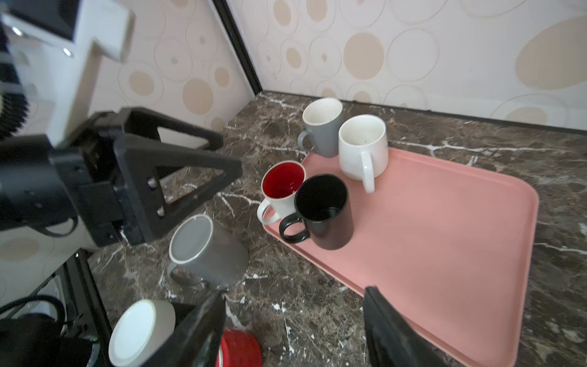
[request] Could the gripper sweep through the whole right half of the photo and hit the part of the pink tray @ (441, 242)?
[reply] Yes
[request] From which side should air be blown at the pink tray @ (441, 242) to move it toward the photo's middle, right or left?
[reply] Right
